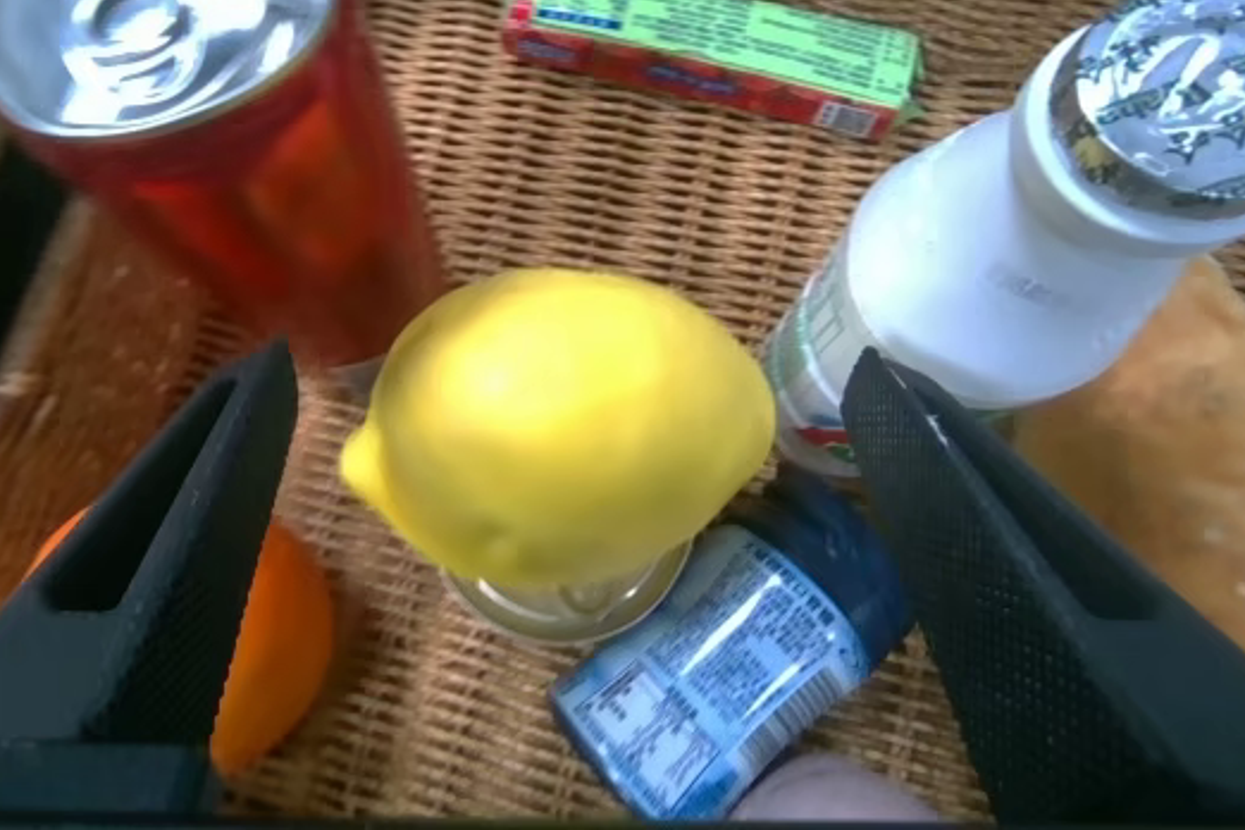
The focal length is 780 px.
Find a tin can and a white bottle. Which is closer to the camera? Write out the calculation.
Tin can: at (578, 614), depth: about 18.5 cm
White bottle: at (1024, 237), depth: about 11.0 cm
Comparison: 11.0 < 18.5
Answer: white bottle
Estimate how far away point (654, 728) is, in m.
0.168
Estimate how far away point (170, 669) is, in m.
0.077
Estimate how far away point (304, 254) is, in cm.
14.1
